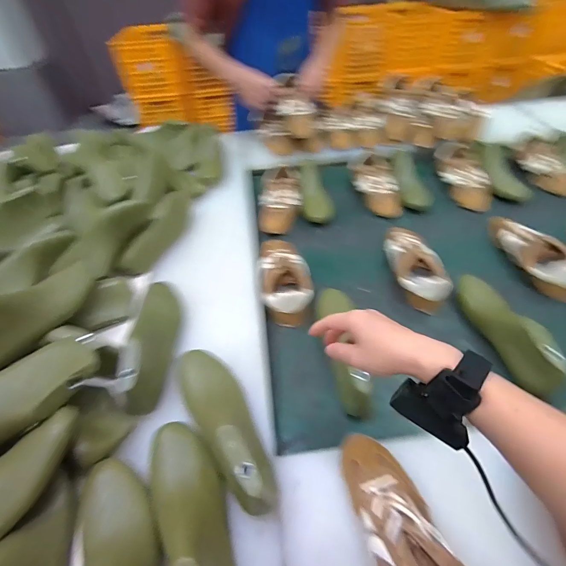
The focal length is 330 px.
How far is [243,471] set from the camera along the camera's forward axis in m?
0.38

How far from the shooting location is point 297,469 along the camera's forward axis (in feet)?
1.50

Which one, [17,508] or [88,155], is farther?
[88,155]

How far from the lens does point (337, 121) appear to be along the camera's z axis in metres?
1.11

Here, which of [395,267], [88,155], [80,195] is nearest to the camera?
[395,267]

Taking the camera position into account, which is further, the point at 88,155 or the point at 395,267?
the point at 88,155

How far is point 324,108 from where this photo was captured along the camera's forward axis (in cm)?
117.6

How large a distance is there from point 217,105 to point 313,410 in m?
2.44

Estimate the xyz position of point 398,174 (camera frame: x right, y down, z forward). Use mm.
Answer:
(329, -310, 952)

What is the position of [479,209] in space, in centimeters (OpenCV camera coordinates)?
(52.5, -19.5, 89.0)

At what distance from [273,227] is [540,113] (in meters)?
1.22

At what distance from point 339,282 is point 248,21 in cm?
91.2

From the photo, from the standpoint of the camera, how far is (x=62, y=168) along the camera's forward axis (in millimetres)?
911

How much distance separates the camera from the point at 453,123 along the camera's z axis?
1.06 metres

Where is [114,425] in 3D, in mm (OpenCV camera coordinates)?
(-244, 206, 483)

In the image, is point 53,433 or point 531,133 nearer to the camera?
point 53,433

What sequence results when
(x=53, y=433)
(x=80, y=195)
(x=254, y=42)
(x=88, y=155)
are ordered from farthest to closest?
(x=254, y=42), (x=88, y=155), (x=80, y=195), (x=53, y=433)

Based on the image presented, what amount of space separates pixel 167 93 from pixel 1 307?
2510 mm

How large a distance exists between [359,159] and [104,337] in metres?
0.82

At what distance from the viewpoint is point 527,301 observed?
737mm

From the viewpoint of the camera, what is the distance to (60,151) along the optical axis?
980 mm

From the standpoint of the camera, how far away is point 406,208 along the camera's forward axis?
908 millimetres

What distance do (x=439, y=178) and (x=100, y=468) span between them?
39.99 inches
